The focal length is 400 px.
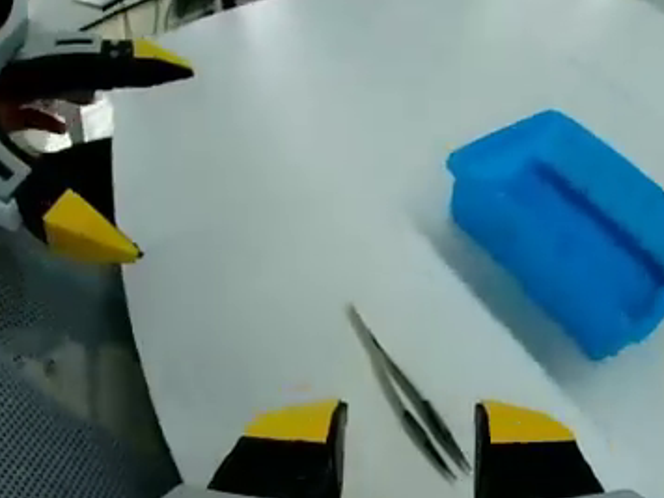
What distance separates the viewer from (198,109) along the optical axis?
40.1 cm

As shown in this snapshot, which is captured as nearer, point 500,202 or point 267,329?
point 500,202

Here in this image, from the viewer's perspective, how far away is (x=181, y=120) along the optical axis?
393 mm

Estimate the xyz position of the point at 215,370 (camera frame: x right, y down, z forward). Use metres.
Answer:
(-0.074, 0.075, 0.230)

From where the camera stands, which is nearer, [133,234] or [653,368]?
[653,368]

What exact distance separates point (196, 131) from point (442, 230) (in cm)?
26.4

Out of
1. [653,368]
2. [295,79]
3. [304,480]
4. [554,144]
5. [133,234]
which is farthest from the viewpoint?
[295,79]

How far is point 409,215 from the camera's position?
0.282 m

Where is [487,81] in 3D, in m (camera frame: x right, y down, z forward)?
(0.168, -0.185, 0.383)

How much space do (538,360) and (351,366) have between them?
0.364ft

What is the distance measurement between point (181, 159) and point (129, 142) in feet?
0.297

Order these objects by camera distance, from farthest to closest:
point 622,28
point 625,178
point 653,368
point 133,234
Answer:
point 622,28 → point 133,234 → point 625,178 → point 653,368

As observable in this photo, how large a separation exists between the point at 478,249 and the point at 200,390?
204 millimetres

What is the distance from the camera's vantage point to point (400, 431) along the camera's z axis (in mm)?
197

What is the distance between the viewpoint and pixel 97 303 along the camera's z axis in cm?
25.8

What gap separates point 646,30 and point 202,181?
79.9 cm

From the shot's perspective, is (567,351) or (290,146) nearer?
(567,351)

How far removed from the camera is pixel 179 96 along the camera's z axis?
16.73 inches

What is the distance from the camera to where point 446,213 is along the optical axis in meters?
0.280

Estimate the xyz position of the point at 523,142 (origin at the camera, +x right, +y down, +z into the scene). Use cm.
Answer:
(14.3, -8.0, 26.6)

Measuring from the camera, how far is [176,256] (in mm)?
284

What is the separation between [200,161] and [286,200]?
10.5 cm

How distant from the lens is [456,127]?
0.337 m
